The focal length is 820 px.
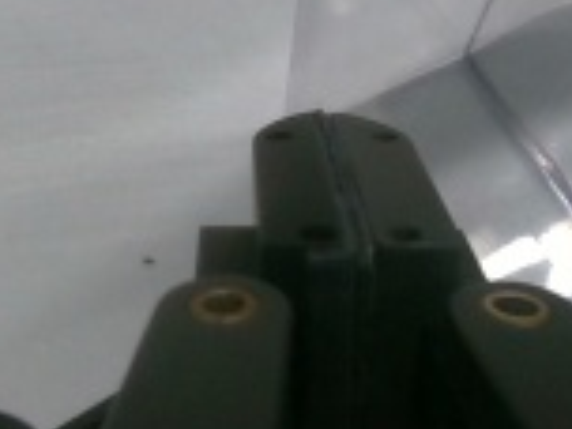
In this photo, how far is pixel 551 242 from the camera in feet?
0.454

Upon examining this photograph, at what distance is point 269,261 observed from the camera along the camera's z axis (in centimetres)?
8.8

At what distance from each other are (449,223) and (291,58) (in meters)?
0.067

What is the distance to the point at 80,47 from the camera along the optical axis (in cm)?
14.8

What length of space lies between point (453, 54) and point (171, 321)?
9.6 centimetres

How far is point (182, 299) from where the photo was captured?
0.268 ft

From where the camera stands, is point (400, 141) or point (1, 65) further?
point (1, 65)

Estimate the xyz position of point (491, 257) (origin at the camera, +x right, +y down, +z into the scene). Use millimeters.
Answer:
(34, 7, 136)

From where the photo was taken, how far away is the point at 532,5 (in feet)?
0.527

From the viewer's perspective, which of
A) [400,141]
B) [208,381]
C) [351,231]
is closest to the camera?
[208,381]

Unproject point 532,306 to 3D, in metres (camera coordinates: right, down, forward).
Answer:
(0.025, 0.009, 0.083)

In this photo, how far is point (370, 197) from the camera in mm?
98

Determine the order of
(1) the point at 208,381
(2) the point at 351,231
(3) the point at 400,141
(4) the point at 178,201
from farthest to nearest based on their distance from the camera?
(4) the point at 178,201 > (3) the point at 400,141 > (2) the point at 351,231 > (1) the point at 208,381

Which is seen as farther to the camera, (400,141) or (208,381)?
(400,141)

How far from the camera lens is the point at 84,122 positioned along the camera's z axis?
142mm

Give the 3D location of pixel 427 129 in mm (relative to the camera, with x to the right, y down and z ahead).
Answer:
(25, -15, 146)

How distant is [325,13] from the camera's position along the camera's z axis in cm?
15.6

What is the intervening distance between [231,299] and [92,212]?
0.191ft

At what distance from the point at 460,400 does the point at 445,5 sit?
0.101 meters

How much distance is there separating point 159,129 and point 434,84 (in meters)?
0.050

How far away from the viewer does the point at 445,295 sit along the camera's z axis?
0.289ft

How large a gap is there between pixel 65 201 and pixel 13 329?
0.023 metres
